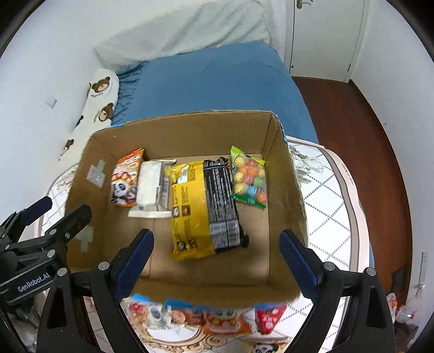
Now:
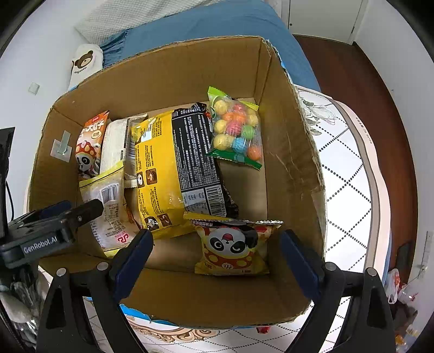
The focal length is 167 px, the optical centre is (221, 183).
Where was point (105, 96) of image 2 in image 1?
[145, 138]
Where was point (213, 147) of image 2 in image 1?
[233, 193]
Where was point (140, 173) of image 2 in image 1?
[176, 207]
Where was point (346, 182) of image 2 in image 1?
[329, 217]
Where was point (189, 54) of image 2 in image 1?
[220, 120]
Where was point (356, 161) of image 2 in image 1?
[339, 200]
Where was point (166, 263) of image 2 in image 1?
[189, 278]
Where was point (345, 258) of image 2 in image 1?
hidden
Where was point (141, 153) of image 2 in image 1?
[178, 191]
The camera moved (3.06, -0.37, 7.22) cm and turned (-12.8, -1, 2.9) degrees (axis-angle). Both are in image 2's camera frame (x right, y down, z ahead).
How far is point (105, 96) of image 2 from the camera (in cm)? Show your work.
In image 1: (145, 138)
Lens distortion: too large to triangulate
Depth by eye ≈ 16.8 cm
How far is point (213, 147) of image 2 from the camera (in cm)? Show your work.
In image 1: (233, 193)
Lens distortion: small
Without the rotation = (233, 193) rotated by (12.8, 1, -2.9) degrees = (236, 155)
Parallax in x = 236 - 213 = 23 px
Pixels from centre = 236 - 221 = 15 px
Depth = (focal length * move right - pixels from centre * move ahead) / parallax = (167 * 3.06 - 15 * 7.22) / 23 = (511.02 - 108.3) / 23 = 402.72 / 23 = 17.5 cm
